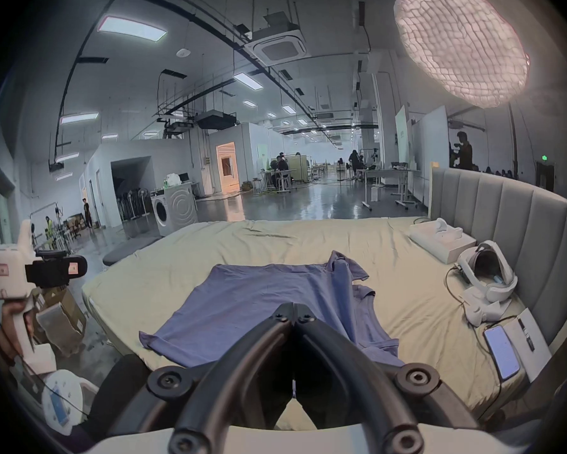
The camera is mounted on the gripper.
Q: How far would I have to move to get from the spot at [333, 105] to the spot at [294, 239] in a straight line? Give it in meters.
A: It's about 7.854 m.
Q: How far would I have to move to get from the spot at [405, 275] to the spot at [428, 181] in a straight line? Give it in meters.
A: It's about 3.226 m.
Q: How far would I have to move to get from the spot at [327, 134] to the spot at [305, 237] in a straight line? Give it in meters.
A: It's about 7.083 m.
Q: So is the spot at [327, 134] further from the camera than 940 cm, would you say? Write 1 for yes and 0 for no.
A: 0
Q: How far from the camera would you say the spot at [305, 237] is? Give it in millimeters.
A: It's about 934 mm away.
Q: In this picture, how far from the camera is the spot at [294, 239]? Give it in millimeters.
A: Roughly 931 mm.
